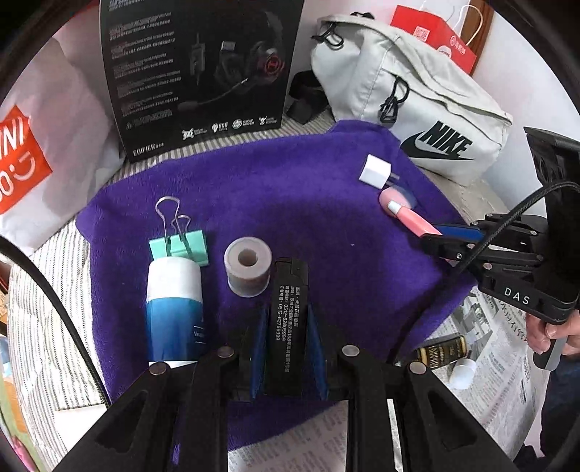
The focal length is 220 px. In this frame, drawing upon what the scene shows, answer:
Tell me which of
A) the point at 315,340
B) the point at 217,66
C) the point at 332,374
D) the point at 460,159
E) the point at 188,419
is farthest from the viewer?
the point at 460,159

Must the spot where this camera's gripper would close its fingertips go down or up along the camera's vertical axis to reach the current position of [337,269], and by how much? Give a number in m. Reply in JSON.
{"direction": "up", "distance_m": 0.021}

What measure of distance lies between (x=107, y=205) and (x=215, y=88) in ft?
0.54

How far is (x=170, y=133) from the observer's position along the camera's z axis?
0.21m

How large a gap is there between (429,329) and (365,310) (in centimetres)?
5.1

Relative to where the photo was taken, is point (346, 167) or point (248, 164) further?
point (346, 167)

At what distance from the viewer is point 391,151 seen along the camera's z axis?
0.23 meters

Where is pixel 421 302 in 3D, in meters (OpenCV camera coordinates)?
(0.117, 0.044, 0.164)

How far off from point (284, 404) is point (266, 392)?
0.065ft

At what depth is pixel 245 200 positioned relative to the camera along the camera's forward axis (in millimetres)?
193

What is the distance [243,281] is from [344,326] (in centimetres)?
7.8

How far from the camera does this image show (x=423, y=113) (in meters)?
0.20

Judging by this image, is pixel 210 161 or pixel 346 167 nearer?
pixel 210 161

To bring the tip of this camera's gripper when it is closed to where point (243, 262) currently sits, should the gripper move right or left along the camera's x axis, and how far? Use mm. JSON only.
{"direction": "left", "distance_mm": 26}

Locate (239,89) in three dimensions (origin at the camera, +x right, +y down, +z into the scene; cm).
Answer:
(-5.4, -18.6, 20.2)

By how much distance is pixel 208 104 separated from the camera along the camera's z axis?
0.660 feet

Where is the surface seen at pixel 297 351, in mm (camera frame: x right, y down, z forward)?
(6, 50, 105)

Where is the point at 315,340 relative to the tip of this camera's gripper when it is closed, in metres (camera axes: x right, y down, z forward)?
(0.013, 0.003, -0.041)

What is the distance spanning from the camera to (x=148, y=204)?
16.2 cm

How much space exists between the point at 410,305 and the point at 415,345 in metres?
0.05

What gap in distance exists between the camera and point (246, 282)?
13.0 cm

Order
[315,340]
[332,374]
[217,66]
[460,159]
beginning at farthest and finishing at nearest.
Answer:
[460,159] → [217,66] → [315,340] → [332,374]

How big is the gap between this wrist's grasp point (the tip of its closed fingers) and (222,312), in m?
0.04

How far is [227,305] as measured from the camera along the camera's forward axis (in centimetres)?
14.3

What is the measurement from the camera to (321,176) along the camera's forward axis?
223mm

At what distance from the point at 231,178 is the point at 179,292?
122mm

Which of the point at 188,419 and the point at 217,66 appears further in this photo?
the point at 217,66
